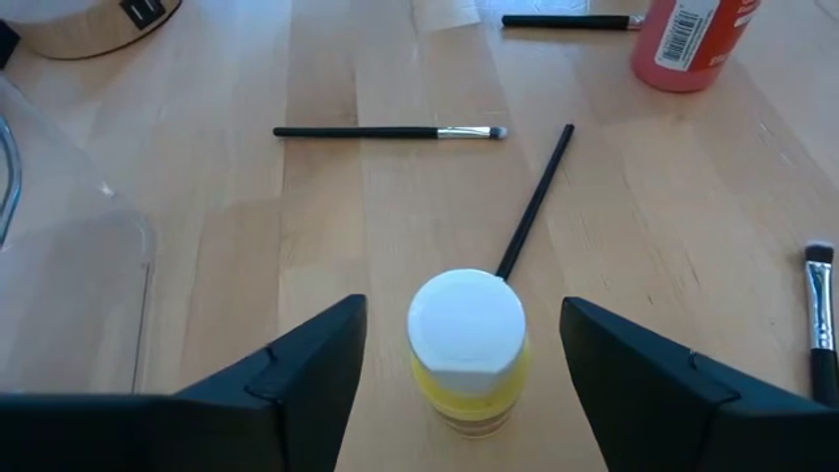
Prompt: Turned a quarter turn clockwise, would the white cap at column 467, row 323 sit above the red bottle at column 691, row 30 in the picture?
Response: yes

Prompt: Making a collage where they overlap and the real depth order is kept, which of the red bottle at column 691, row 30 or the white cap at column 467, row 323 goes in front?
Response: the white cap

Prompt: Sliding the red bottle at column 691, row 30 away from the white cap at column 467, row 323? Push it left or right, as the camera sees it?
Response: right

